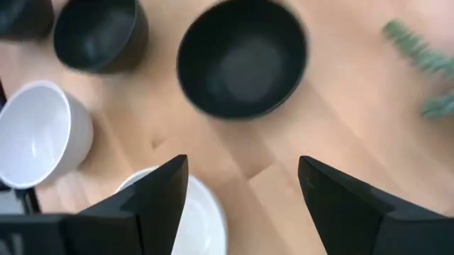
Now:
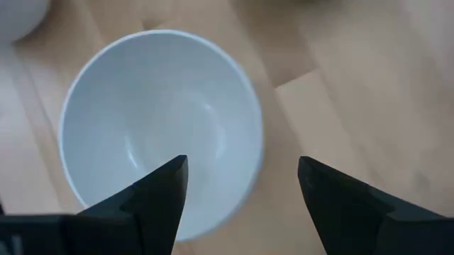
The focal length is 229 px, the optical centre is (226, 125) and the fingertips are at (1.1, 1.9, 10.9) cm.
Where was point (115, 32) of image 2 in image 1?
[136, 155]
